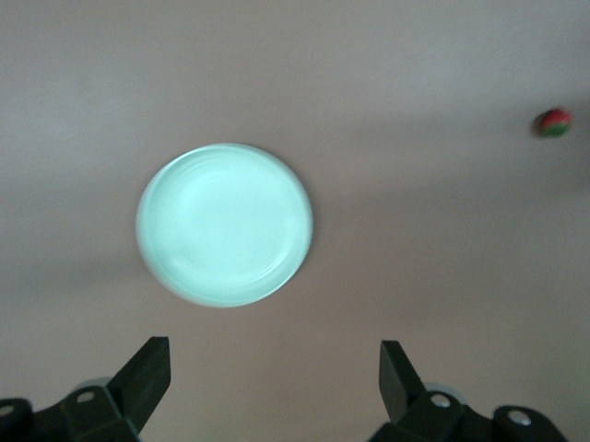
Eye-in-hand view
Horizontal alignment with the pale mint-green plate seen at <226, 221> requires moving which way, left or right?
=> left
what's the forward distance to the pale mint-green plate seen at <226, 221> from the fingertips along the gripper's axis
Measure in metres. Number only.
=> 0.283
vertical gripper-frame offset to the pale mint-green plate seen at <226, 221> in metres?
=> 0.042 up
